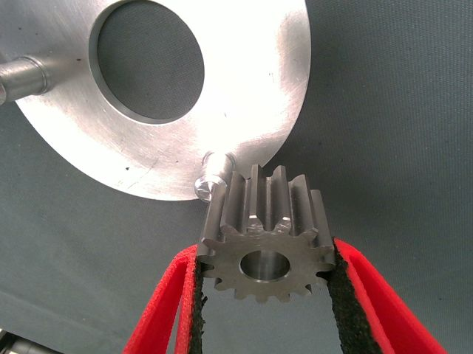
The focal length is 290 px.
The toothed steel gear at x=264, y=247 sits 80 millimetres from the camera.
The real-world width of the toothed steel gear at x=264, y=247 is close to 36 millimetres.
